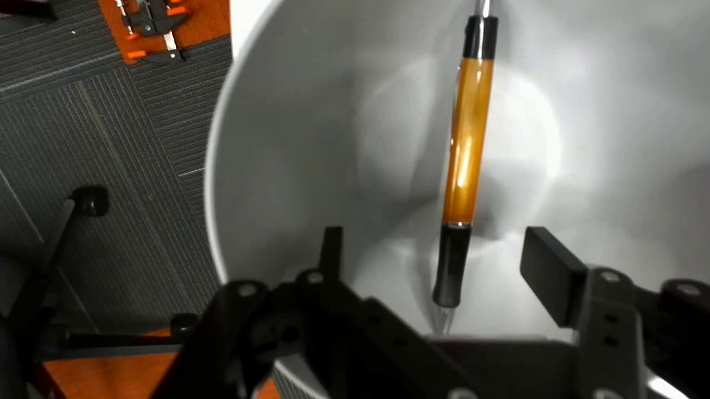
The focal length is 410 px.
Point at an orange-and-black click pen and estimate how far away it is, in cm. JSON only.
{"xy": [481, 28], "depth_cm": 14.3}
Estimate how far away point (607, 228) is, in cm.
17.1
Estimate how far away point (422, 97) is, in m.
0.17
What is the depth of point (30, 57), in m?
0.84
